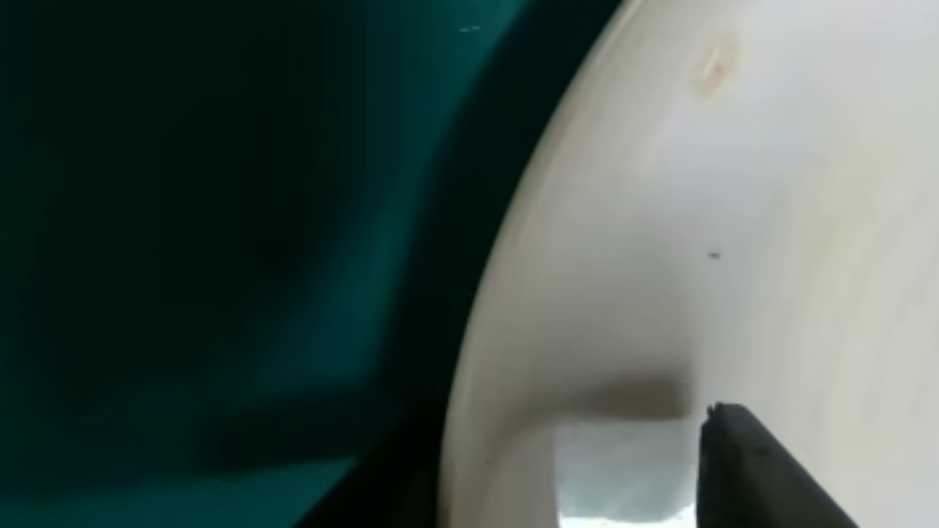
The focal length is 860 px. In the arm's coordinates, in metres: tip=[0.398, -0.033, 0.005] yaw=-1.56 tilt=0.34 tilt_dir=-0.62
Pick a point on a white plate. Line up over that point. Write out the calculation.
White plate: pixel (932, 201)
Going straight down, the gripper lands at: (570, 433)
Error right in the image ≈ 0.045 m
Error up in the image ≈ 0.025 m
Image right, in the arm's axes = (cos(yaw), sin(yaw)) = (cos(-1.56), sin(-1.56)) = (0.011, -1.000)
Image up, in the arm's axes = (-sin(yaw), cos(yaw)) = (1.000, 0.011)
Move = error right × image right + error up × image up = 0.045 × (0.011, -1.000) + 0.025 × (1.000, 0.011) = (0.025, -0.045) m
Goal = tip + move = (0.398, -0.033) + (0.025, -0.045) = (0.423, -0.078) m
Length of the move = √(0.025² + (-0.045)²) = 0.051 m
Lined up to begin with (within 0.02 m)? 0.051 ≥ 0.02, so no
